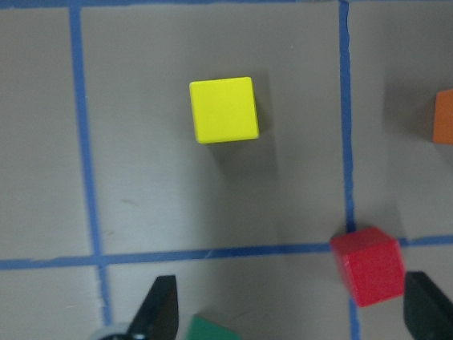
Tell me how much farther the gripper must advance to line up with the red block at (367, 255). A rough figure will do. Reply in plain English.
Ignoring sideways offset, the red block at (367, 255) is ahead of the fingertips along the gripper's axis by 6 in.

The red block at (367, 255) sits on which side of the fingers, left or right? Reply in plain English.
For alignment with the red block at (367, 255), the direction of travel is right.

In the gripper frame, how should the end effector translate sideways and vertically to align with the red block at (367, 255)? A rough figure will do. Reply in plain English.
To center the red block at (367, 255) on the tool axis, the gripper moves 3 in right and 2 in down.

